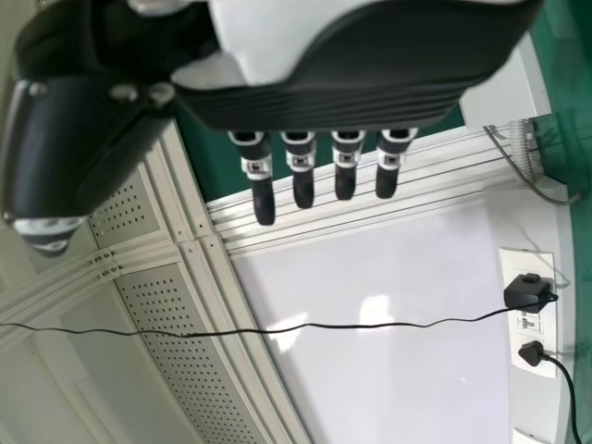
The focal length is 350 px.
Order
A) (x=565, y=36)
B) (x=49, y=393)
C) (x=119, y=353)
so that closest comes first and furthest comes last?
1. (x=565, y=36)
2. (x=49, y=393)
3. (x=119, y=353)

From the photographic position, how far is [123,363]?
2.361 ft

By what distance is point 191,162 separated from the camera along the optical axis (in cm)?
59.0

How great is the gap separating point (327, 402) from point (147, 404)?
0.458 meters

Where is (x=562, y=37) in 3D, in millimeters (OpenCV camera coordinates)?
(278, -208, 300)

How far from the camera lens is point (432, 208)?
480 millimetres

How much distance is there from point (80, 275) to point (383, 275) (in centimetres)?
65.0

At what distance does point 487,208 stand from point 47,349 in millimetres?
833

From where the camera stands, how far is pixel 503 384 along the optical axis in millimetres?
506

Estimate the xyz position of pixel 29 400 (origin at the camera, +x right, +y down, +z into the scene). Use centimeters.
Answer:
(-56.5, 35.0, 48.6)

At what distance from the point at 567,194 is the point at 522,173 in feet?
0.206

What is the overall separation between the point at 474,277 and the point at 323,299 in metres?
0.249

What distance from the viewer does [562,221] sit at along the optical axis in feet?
1.124

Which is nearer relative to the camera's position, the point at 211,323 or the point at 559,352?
the point at 559,352

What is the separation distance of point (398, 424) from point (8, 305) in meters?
0.795

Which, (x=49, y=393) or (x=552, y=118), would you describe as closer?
(x=552, y=118)

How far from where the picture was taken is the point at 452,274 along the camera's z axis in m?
0.495

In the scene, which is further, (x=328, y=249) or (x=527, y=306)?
(x=328, y=249)

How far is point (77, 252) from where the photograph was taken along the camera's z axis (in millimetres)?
689

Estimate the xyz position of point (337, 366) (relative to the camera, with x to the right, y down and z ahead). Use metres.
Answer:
(0.039, 0.269, 0.618)

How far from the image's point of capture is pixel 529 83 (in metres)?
0.321

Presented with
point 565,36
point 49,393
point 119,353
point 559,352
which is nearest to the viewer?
point 565,36

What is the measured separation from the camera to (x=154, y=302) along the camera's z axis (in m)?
0.731
